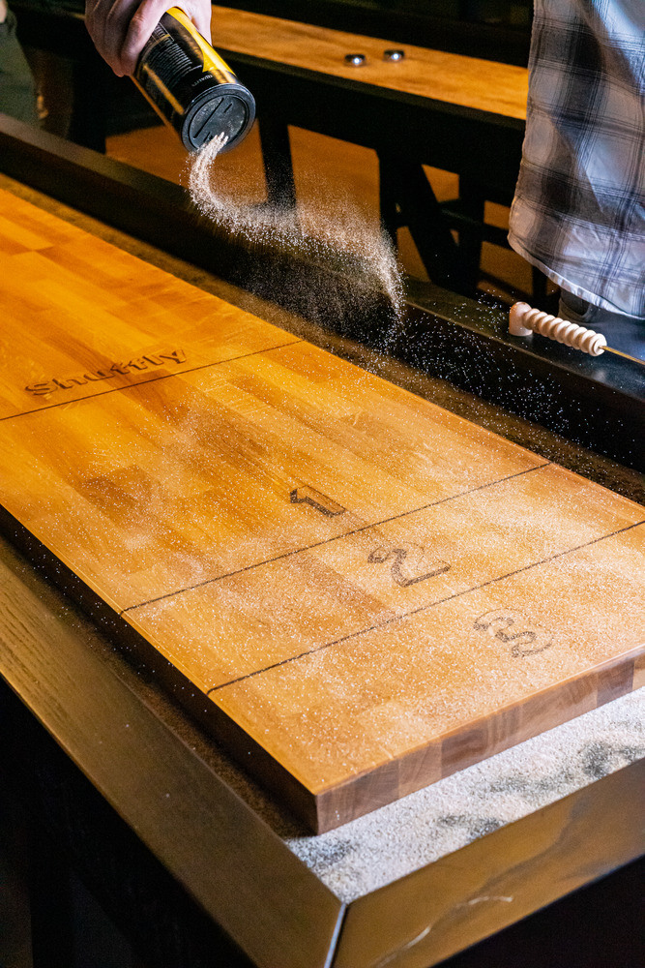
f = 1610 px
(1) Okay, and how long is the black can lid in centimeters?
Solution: 7 cm
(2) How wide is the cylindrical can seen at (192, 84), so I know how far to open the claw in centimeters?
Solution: 7 cm
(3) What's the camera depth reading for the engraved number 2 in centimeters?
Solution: 124 cm
